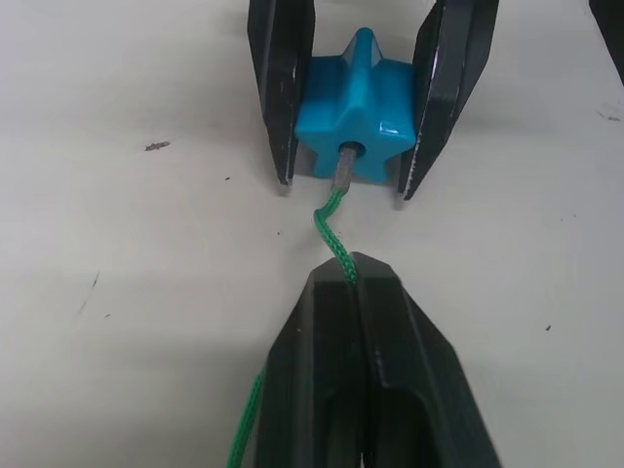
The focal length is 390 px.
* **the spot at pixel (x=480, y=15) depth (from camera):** 9.5 cm
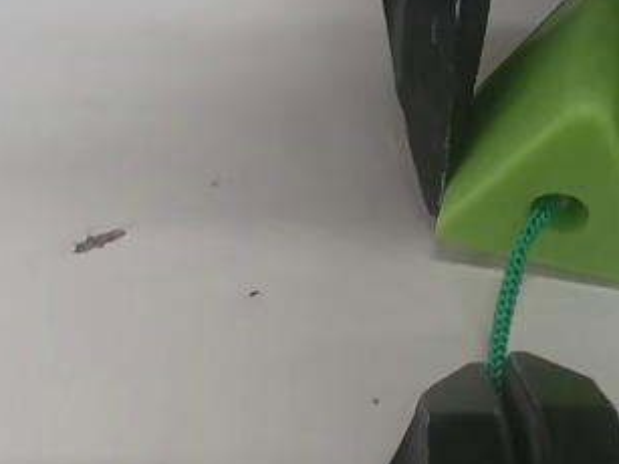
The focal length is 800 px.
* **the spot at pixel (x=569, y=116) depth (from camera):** 9.1 cm
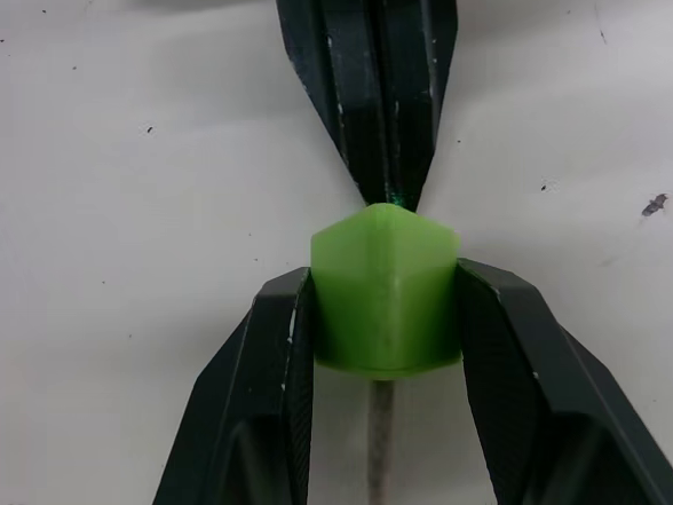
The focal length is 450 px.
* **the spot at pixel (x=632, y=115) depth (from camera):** 10.6 cm
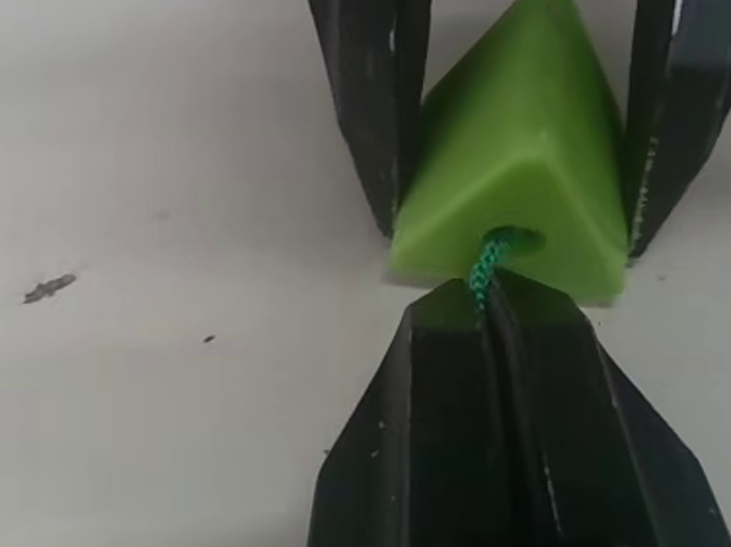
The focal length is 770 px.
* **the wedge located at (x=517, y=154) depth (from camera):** 8.5 cm
